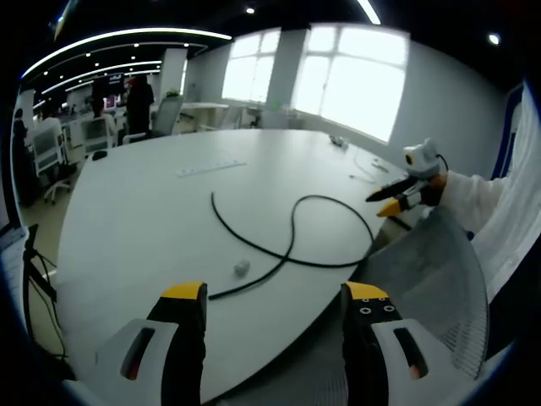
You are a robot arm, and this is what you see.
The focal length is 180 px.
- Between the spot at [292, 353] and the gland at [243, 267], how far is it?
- Roughly 17.6 centimeters
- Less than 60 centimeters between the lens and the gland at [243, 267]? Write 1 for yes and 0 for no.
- 1
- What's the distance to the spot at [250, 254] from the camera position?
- Roughly 35.1 centimeters
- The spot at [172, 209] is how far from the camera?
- Roughly 41.0 centimeters
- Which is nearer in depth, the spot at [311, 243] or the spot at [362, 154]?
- The spot at [311, 243]
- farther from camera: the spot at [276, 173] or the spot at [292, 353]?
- The spot at [276, 173]
